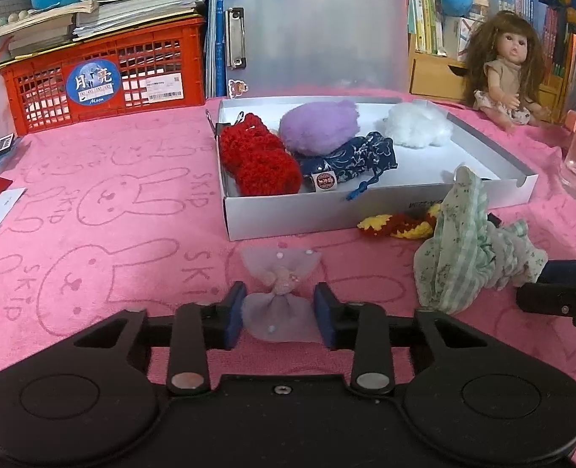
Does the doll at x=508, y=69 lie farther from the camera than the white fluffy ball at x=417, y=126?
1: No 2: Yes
2: Yes
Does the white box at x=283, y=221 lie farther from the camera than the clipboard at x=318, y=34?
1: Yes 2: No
2: No
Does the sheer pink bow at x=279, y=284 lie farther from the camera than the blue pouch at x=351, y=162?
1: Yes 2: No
2: No
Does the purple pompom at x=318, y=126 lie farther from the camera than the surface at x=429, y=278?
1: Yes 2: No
1: Yes
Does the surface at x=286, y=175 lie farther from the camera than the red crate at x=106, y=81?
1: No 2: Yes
1: No
